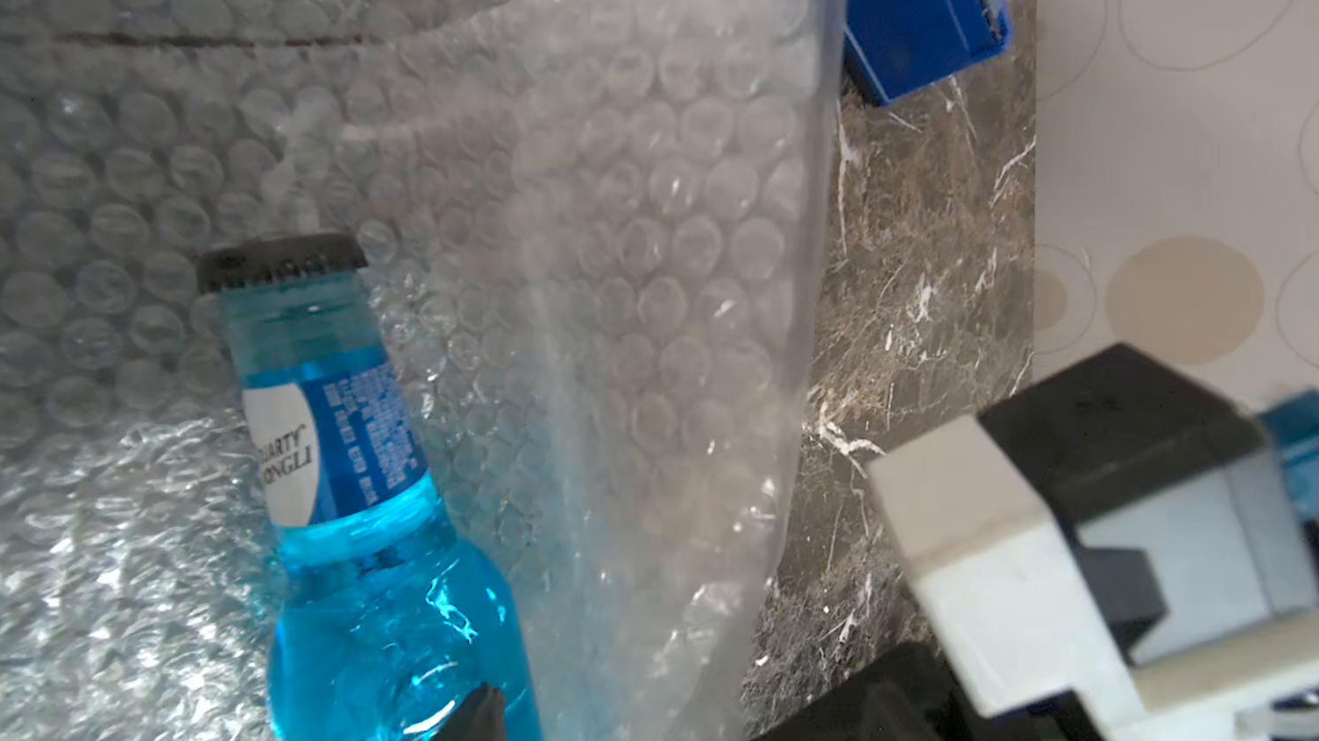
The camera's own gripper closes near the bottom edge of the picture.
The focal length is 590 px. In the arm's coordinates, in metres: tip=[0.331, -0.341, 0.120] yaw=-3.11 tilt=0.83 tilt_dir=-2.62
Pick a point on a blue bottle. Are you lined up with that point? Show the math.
Blue bottle: at (400, 625)
Spot straight below the gripper: (510, 600)
Gap right in the picture: about -0.024 m
Gap up in the picture: about 0.003 m
Picture right, in the arm's axes = (cos(yaw), sin(yaw)) = (cos(-3.11), sin(-3.11)) = (-1.000, -0.032)
Picture up, in the arm's axes = (-sin(yaw), cos(yaw)) = (0.032, -1.000)
Move = gap right * picture right + gap up * picture up = -0.024 * (-1.000, -0.032) + 0.003 * (0.032, -1.000) = (0.024, -0.002) m
New position = tip + move = (0.331, -0.341) + (0.024, -0.002) = (0.355, -0.343) m
Distance to move = sqrt(0.024^2 + (-0.002)^2) = 0.024 m
Lined up (within 0.02 m)? 0.024 >= 0.02, so no
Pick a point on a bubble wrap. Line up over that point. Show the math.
Bubble wrap: at (84, 560)
Spot straight below the gripper: (510, 600)
Gap right in the picture: about -0.070 m
Gap up in the picture: about 0.014 m
Picture right, in the arm's axes = (cos(yaw), sin(yaw)) = (cos(-3.11), sin(-3.11)) = (-1.000, -0.032)
Picture up, in the arm's axes = (-sin(yaw), cos(yaw)) = (0.032, -1.000)
Move = gap right * picture right + gap up * picture up = -0.070 * (-1.000, -0.032) + 0.014 * (0.032, -1.000) = (0.070, -0.012) m
New position = tip + move = (0.331, -0.341) + (0.070, -0.012) = (0.401, -0.353) m
Distance to move = sqrt(0.070^2 + (-0.012)^2) = 0.071 m
Lined up already (within 0.02 m)? 0.071 >= 0.02, so no
